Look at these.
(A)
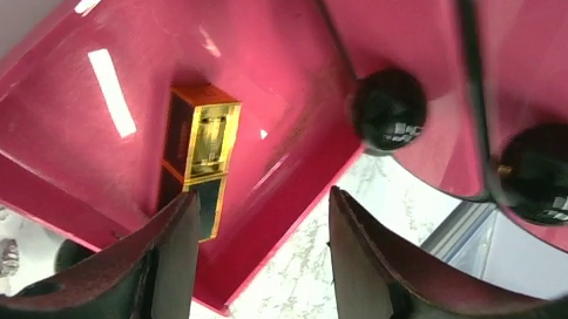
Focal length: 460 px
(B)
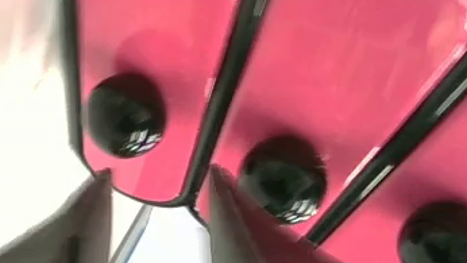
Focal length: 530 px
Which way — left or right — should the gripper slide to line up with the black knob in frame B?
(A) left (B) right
A
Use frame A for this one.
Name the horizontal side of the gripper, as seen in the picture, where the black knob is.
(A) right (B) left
A
